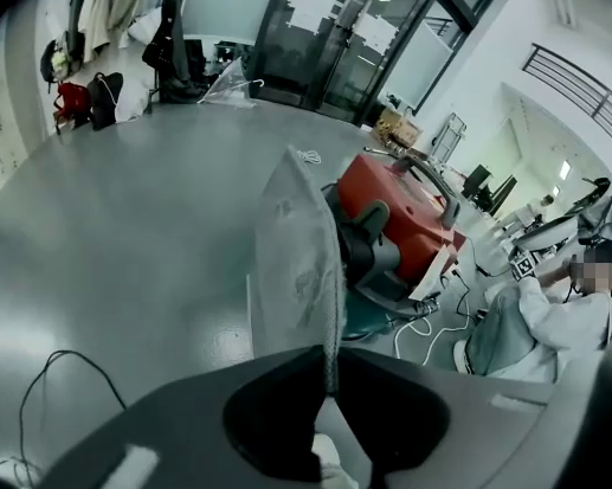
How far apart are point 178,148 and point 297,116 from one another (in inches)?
55.81

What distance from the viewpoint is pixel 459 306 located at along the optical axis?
0.731 m

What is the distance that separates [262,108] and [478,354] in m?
2.537

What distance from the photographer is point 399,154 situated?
7.072ft

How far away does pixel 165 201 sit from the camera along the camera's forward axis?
621mm

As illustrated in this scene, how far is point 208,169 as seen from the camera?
2.644 ft

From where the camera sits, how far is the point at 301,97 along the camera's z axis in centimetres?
198.8

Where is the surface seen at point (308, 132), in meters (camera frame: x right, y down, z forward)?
(0.003, -1.039, 1.528)

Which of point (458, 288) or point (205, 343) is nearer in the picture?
point (205, 343)

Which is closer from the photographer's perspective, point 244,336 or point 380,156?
point 244,336

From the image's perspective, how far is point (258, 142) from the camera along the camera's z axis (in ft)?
3.652

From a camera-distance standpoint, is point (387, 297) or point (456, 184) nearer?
point (387, 297)

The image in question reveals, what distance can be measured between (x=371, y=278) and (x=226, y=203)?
669mm

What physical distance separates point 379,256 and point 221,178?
0.830 m

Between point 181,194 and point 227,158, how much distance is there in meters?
0.365

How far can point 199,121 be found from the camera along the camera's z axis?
44.93 inches

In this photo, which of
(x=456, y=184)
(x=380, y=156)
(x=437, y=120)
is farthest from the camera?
(x=456, y=184)

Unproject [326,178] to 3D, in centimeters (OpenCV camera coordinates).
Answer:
(11.5, -39.9, 104.0)

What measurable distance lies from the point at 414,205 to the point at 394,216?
1.71 inches

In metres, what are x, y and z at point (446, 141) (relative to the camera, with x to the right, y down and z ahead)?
(2.519, -1.990, 2.499)

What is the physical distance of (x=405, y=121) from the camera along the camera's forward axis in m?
2.026

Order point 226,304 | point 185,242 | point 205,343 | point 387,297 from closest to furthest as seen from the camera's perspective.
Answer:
point 387,297 → point 205,343 → point 226,304 → point 185,242

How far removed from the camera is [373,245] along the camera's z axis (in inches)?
7.34
